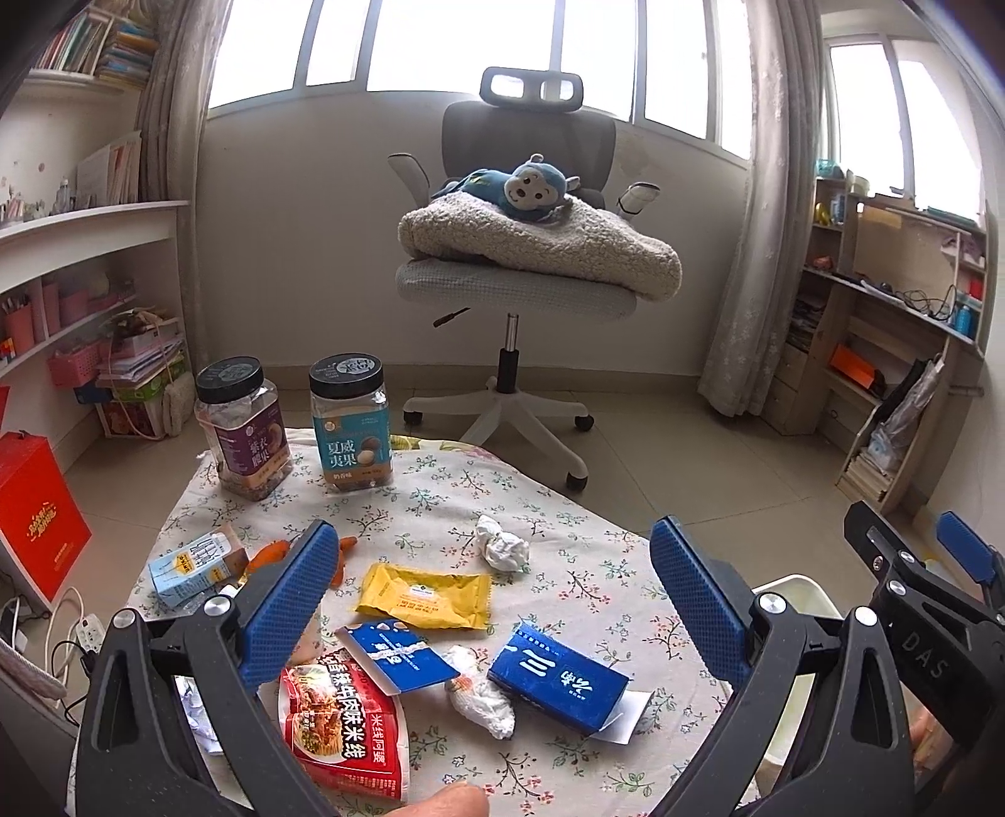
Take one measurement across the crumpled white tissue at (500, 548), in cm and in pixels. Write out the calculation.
Real span ~ 6.6 cm
Edge pixels: (474, 531), (526, 566)
Apparent span = sqrt((526 - 474)**2 + (566 - 531)**2) = 63 px
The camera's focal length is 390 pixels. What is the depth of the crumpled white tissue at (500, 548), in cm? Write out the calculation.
Distance from the camera = focal length * real span / apparent span = 390 * 6.6 / 63 = 40.9 cm
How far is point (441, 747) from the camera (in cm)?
21.5
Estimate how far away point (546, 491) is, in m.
0.576
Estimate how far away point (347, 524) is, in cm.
42.2
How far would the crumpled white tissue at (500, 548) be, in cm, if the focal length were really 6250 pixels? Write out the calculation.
Distance from the camera = focal length * real span / apparent span = 6250 * 6.6 / 63 = 654.8 cm
